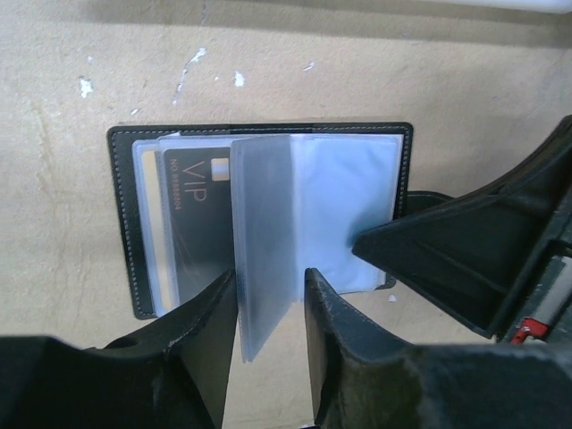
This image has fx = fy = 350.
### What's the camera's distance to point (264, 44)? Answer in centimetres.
Approximately 17.1 cm.

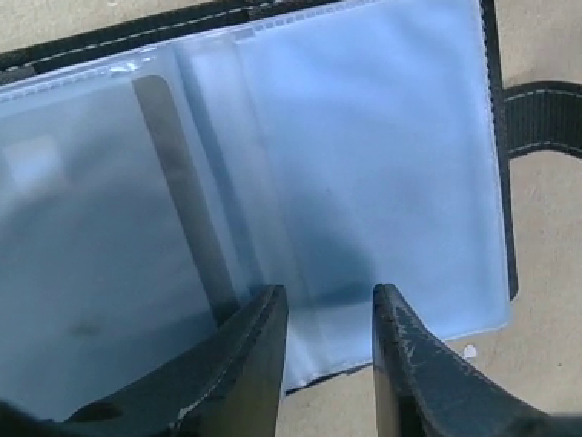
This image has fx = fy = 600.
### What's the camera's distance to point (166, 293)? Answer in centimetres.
Approximately 13.4 cm.

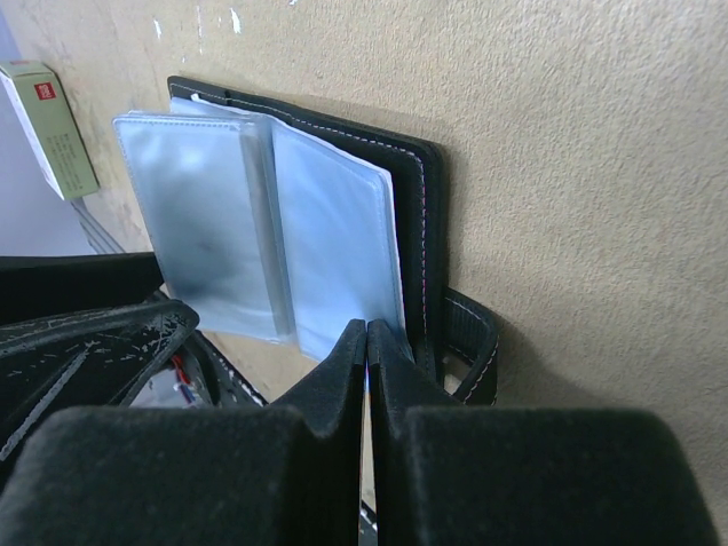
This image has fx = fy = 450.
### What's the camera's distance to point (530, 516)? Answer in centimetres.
Approximately 2.9 cm.

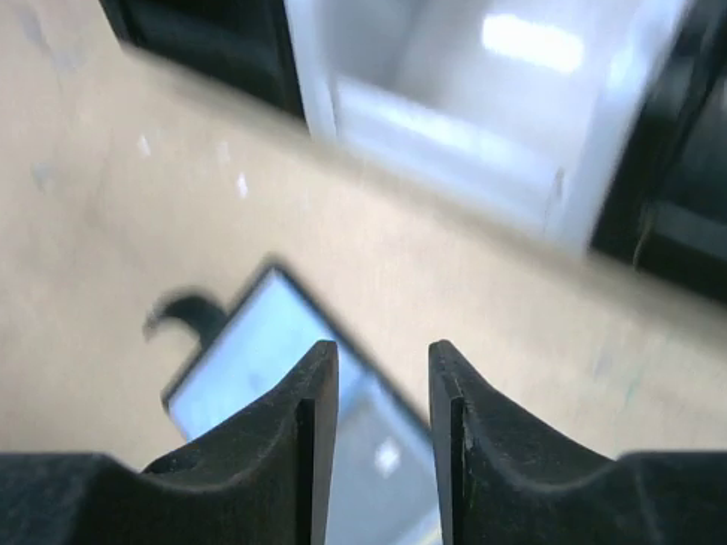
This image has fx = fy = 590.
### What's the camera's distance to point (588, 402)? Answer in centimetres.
Approximately 22.4 cm.

